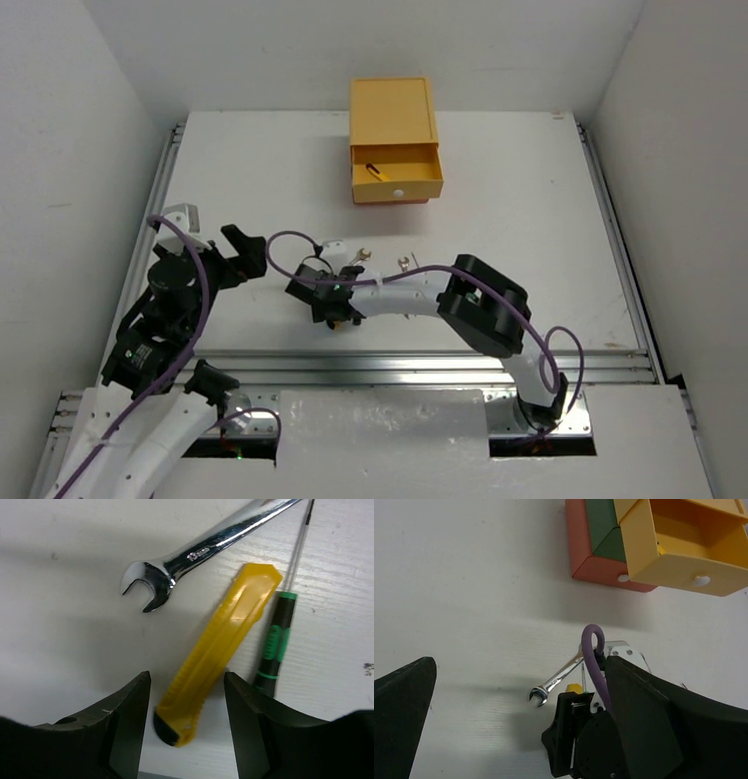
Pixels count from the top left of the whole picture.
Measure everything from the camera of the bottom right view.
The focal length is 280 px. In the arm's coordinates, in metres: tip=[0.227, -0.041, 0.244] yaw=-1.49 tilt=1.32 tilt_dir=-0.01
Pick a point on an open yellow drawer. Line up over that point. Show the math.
Open yellow drawer: at (691, 561)
Spot straight below the gripper: (463, 718)
Offset right in the image ≈ 0.227 m
Offset up in the image ≈ 0.163 m
Image right, in the arm's axes = (cos(yaw), sin(yaw)) = (cos(-1.49), sin(-1.49)) = (0.081, -0.997)
Image up, in the arm's axes = (-sin(yaw), cos(yaw)) = (0.997, 0.081)
Move = offset right * image right + offset up * image up = 0.227 * (0.081, -0.997) + 0.163 * (0.997, 0.081) = (0.181, -0.213) m
Goal = tip + move = (0.227, -0.041) + (0.181, -0.213) = (0.408, -0.254) m
Length of the move = sqrt(0.181^2 + (-0.213)^2) = 0.280 m
Already lined up (within 0.02 m)? 0.280 >= 0.02, so no
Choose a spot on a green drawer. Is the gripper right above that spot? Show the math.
Green drawer: at (604, 514)
Spot straight below the gripper: (463, 718)
Offset right in the image ≈ 0.173 m
Offset up in the image ≈ 0.296 m
Image right, in the arm's axes = (cos(yaw), sin(yaw)) = (cos(-1.49), sin(-1.49)) = (0.081, -0.997)
Image up, in the arm's axes = (-sin(yaw), cos(yaw)) = (0.997, 0.081)
Move = offset right * image right + offset up * image up = 0.173 * (0.081, -0.997) + 0.296 * (0.997, 0.081) = (0.309, -0.149) m
Goal = tip + move = (0.227, -0.041) + (0.309, -0.149) = (0.536, -0.190) m
Length of the move = sqrt(0.309^2 + (-0.149)^2) = 0.343 m
Lined up (within 0.02 m)? 0.343 >= 0.02, so no
